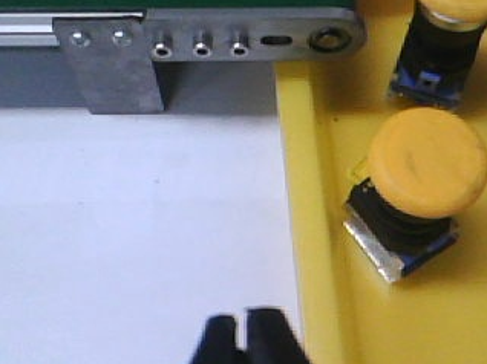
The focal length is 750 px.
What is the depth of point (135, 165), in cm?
32.5
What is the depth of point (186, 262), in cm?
30.5
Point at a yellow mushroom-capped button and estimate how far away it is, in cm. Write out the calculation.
Position in the image: (429, 159)
Edges: (374, 136), (481, 189)
Size in pixels = sqrt((481 - 374)**2 + (189 - 136)**2) = 119 px
Physical size ~ 3.7 cm
Depth = focal length * physical size / size in pixels = 750 * 3.7 / 119 = 23.3 cm
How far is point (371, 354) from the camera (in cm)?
28.6
